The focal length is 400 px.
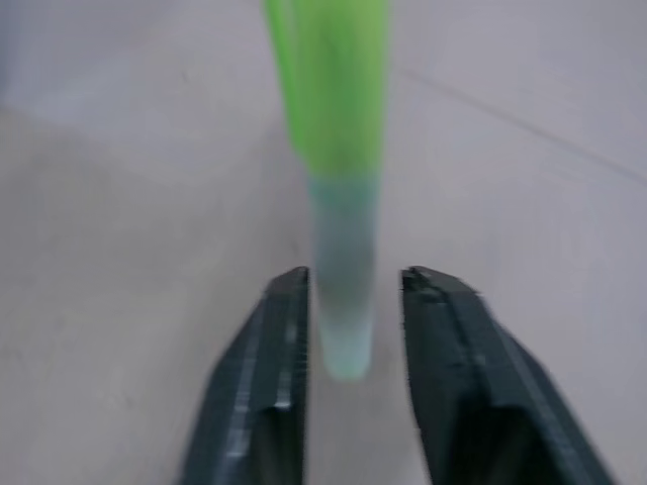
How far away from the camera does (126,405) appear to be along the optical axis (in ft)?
0.401

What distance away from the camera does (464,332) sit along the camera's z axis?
66 millimetres

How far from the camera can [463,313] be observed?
0.229 ft

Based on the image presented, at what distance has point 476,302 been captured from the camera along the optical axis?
73mm

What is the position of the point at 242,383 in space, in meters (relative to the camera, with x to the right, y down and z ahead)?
(-0.012, 0.022, 0.061)

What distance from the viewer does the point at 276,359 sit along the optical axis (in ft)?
0.213

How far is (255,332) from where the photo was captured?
0.228 ft

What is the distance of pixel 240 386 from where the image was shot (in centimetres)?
6.1

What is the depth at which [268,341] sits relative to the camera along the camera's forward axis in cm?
6.8
